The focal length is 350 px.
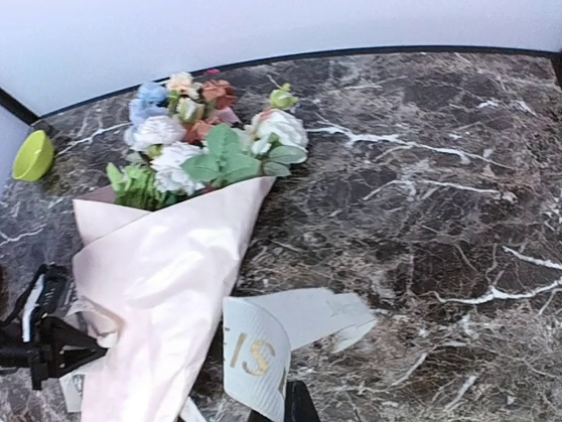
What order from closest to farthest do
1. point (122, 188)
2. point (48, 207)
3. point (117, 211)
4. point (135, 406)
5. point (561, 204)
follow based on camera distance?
point (561, 204), point (135, 406), point (117, 211), point (122, 188), point (48, 207)

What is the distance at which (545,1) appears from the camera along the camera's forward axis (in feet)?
0.993

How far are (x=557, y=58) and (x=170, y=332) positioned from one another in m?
0.610

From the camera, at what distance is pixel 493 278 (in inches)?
11.16

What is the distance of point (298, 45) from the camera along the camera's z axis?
48.9 cm

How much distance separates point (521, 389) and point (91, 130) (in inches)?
30.05

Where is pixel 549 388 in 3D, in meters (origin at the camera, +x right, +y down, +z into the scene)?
(0.249, 0.162, 0.222)

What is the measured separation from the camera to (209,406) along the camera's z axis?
322mm

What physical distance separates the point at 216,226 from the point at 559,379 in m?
0.375

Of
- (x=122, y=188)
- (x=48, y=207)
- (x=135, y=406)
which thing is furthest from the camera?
(x=48, y=207)

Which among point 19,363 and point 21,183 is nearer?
point 19,363

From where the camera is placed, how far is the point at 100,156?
0.547 metres

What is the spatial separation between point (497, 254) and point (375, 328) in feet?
0.464

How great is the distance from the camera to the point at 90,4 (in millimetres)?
436

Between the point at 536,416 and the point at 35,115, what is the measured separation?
1161 millimetres

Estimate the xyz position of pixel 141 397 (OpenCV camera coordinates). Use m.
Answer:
(-0.154, 0.204, 0.320)

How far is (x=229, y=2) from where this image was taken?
1.408 feet

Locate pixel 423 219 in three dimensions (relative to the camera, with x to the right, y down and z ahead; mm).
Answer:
(144, 8, 330)

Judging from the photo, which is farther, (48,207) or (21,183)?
(21,183)

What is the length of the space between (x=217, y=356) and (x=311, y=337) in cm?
10.9

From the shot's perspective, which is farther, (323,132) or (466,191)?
(323,132)

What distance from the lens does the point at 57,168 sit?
1.933ft

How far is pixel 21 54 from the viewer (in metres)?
0.542
